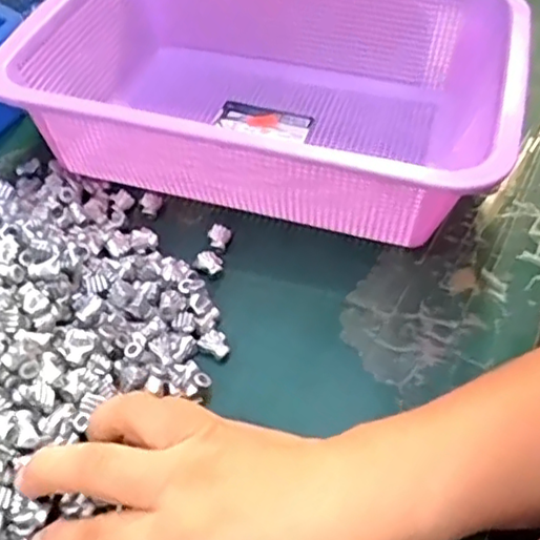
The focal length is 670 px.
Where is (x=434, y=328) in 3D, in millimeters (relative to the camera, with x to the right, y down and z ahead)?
(93, 33, 383)

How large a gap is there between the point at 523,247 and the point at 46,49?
324mm

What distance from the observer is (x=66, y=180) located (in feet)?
1.44

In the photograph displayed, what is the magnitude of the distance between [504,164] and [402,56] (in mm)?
189

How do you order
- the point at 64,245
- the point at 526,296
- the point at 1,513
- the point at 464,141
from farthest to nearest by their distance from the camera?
the point at 464,141
the point at 526,296
the point at 64,245
the point at 1,513

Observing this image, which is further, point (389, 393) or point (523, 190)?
point (523, 190)

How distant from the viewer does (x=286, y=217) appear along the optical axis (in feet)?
1.33

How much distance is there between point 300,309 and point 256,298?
26 millimetres

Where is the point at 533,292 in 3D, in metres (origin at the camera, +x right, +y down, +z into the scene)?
(0.154, 0.013, 0.401)

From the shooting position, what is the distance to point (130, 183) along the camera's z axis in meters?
0.42

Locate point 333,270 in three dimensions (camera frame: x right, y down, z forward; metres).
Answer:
(0.038, 0.000, 0.407)

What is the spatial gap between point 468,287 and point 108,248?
0.700ft

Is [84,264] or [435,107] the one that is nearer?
[84,264]

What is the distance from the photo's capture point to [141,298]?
1.197 feet

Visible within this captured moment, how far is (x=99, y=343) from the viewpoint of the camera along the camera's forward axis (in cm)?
33.1

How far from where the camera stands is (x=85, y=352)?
0.32 metres

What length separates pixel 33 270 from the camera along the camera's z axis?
13.44 inches

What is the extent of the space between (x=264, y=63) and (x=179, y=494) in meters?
0.37

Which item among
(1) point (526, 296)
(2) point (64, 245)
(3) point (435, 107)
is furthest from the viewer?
(3) point (435, 107)

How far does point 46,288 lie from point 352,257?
0.18 meters

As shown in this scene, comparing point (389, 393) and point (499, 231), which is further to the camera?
point (499, 231)

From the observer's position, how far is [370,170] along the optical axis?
33.0cm

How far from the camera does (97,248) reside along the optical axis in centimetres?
39.2
